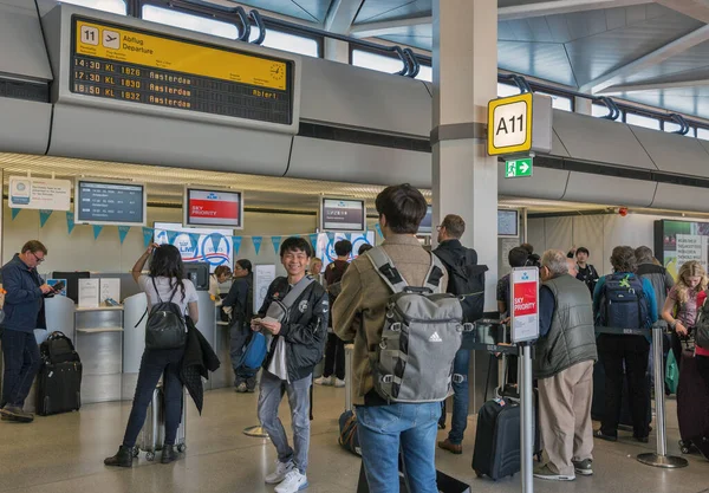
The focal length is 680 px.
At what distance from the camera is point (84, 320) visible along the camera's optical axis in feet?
22.9

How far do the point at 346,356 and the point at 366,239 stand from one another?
8141 mm

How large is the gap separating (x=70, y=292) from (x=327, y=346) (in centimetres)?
293

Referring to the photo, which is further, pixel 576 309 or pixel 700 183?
pixel 700 183

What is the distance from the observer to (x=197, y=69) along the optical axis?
6230mm

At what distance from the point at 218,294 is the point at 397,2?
5079 millimetres

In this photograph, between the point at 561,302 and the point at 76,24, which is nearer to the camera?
the point at 561,302

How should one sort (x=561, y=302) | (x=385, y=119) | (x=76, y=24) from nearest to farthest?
(x=561, y=302)
(x=76, y=24)
(x=385, y=119)

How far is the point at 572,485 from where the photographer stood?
4.34 m

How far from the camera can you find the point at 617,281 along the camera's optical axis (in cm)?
548

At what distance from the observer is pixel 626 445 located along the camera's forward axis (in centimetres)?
536

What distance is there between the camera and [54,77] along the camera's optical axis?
5.52m

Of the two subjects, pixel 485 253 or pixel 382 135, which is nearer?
pixel 485 253

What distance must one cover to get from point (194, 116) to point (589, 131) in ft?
21.7

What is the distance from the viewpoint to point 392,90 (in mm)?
8109

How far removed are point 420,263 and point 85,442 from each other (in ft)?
12.5

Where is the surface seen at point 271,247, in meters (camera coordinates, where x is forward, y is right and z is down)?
(13.02, -1.59, 0.02)

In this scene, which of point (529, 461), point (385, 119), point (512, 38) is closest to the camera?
point (529, 461)

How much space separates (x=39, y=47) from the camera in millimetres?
5578

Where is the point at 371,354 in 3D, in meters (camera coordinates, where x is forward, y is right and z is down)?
(2.50, 0.06, 0.39)

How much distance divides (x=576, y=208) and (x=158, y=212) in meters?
7.27

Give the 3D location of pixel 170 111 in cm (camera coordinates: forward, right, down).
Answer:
(607, -163, -120)

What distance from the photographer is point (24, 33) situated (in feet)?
18.2
